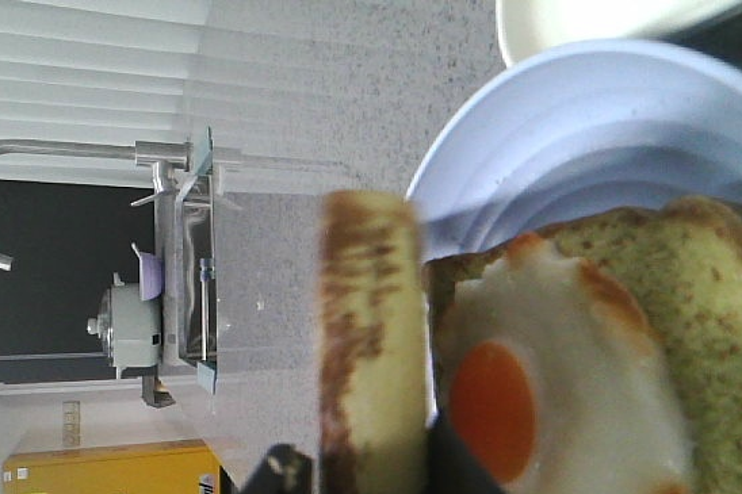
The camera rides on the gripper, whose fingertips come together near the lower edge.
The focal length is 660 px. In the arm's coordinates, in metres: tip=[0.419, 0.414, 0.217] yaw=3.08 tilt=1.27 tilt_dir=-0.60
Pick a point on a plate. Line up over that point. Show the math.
Plate: pixel (592, 127)
Going straight down, the gripper lands at: (644, 476)
Gap right in the image ≈ -0.028 m
Gap up in the image ≈ 0.088 m
Image right, in the arm's axes = (cos(yaw), sin(yaw)) = (cos(3.08), sin(3.08)) = (-0.998, 0.062)
Image up, in the arm's axes = (-sin(yaw), cos(yaw)) = (-0.062, -0.998)
Move = gap right × image right + gap up × image up = -0.028 × (-0.998, 0.062) + 0.088 × (-0.062, -0.998) = (0.022, -0.090) m
New position = tip + move = (0.419, 0.414) + (0.022, -0.090) = (0.441, 0.324) m
Distance to move = √(0.022² + (-0.090)²) = 0.093 m
Lined up before the move (within 0.02 m)? 0.093 ≥ 0.02, so no
